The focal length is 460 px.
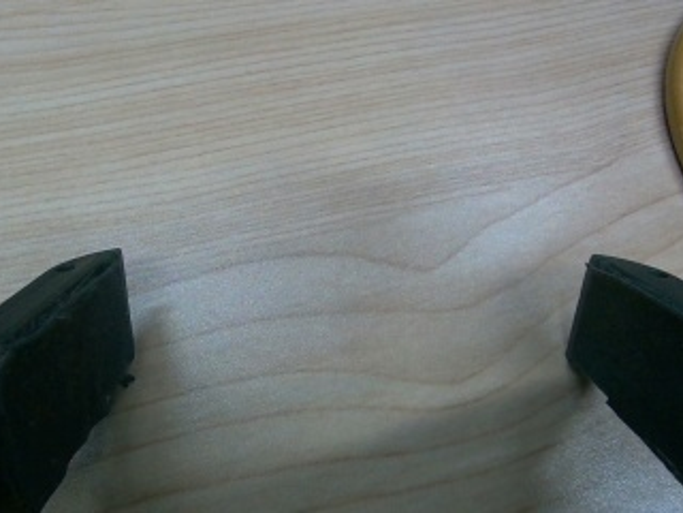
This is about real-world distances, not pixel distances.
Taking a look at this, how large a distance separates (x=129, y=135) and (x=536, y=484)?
13.2 cm

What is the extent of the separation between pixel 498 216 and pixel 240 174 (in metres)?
0.071

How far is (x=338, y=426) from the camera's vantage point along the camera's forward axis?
0.101 metres

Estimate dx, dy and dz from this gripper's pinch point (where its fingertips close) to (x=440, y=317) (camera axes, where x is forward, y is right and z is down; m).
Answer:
(0.002, 0.022, 0.008)

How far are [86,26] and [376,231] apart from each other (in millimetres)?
113

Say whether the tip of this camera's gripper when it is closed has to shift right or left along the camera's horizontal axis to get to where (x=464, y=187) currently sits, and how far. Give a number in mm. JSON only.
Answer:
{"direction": "right", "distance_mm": 32}

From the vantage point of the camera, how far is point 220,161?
0.410 feet

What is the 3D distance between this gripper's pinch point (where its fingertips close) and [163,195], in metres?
0.054

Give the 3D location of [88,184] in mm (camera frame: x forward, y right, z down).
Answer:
(117, -67, -19)

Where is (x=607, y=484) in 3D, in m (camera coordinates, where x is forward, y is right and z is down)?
(0.104, 0.057, 0.049)

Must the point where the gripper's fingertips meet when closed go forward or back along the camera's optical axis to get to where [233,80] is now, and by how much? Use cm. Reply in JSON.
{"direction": "forward", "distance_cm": 2.4}

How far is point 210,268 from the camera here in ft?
0.370

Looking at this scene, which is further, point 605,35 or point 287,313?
point 605,35

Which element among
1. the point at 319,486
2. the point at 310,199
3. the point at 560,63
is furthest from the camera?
the point at 560,63

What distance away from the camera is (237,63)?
0.458ft

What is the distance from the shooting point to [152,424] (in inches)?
3.82

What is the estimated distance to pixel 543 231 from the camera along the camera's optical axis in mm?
128

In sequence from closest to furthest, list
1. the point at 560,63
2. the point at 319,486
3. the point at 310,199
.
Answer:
the point at 319,486
the point at 310,199
the point at 560,63

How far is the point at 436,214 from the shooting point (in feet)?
0.415

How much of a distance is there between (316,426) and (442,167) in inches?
3.05

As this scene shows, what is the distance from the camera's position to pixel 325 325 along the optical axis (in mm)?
110

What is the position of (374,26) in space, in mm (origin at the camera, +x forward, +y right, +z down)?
(152, 11, -75)

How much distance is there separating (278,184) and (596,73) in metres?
0.110

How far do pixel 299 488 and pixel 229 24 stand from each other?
5.34 inches

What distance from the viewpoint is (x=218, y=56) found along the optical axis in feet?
0.458

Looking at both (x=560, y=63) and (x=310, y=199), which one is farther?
(x=560, y=63)

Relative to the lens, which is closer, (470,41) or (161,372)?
(161,372)
